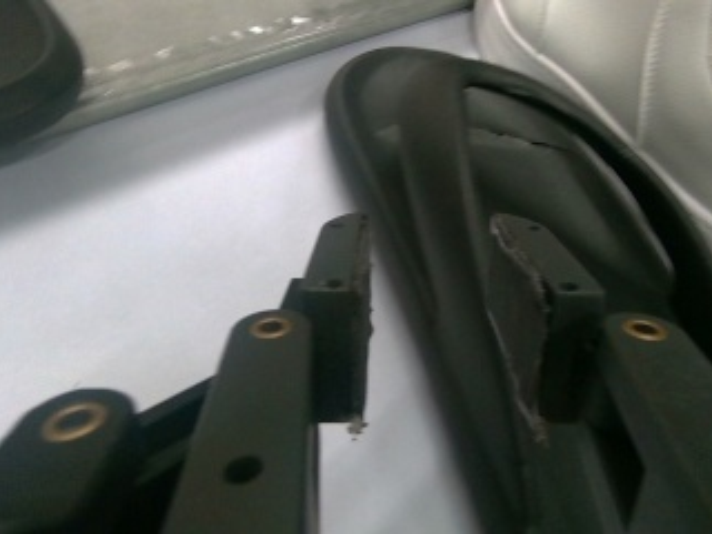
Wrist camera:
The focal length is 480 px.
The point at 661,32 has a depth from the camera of 7.0 in.
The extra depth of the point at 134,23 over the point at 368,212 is 2.8 in.
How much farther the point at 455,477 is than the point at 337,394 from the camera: 2.6 in.
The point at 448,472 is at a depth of 5.9 in.
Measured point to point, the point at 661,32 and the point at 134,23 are 10.1 in apart.
